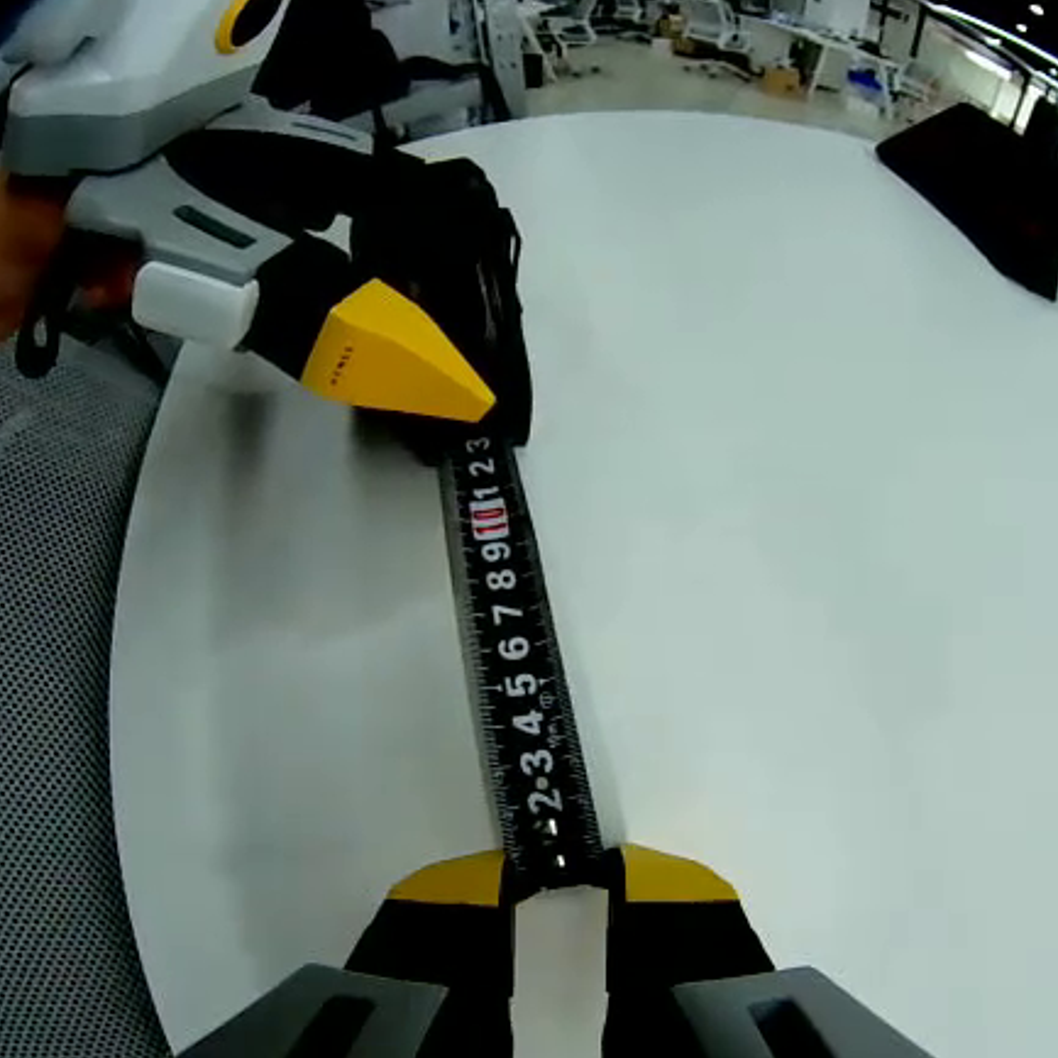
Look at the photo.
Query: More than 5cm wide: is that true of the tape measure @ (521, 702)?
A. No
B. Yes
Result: A
